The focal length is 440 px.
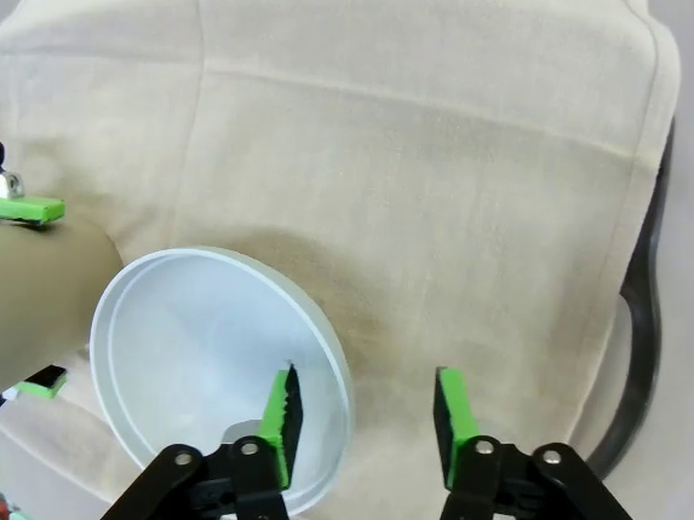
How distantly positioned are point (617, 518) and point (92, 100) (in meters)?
0.27

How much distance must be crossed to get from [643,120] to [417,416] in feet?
0.52

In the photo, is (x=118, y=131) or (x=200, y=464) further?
(x=118, y=131)

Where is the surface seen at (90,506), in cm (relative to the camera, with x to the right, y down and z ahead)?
(-21.0, 19.8, 27.3)

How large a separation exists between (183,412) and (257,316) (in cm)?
6.1

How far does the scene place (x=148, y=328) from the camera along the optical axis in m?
0.17

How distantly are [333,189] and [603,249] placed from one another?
112 millimetres

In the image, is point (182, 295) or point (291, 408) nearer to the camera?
point (291, 408)

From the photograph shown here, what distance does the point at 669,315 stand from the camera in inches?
6.31

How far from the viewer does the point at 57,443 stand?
0.779 feet

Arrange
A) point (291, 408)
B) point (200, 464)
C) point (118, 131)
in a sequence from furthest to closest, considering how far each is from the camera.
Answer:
1. point (118, 131)
2. point (291, 408)
3. point (200, 464)

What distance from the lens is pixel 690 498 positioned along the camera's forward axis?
167 mm

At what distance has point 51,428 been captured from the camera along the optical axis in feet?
0.79

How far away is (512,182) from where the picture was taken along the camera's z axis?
159 millimetres

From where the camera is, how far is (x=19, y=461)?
0.29m

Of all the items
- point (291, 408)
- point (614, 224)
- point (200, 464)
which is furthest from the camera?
point (614, 224)

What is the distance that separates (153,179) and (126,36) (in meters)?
0.08

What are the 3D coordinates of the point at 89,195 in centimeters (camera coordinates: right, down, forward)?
(-13.9, -3.6, 20.7)

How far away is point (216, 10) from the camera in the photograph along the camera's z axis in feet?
0.54

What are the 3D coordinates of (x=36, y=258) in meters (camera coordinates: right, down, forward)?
(-0.130, -0.002, 0.152)

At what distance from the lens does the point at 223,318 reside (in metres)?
0.17

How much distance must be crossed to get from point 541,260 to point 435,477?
4.36 inches
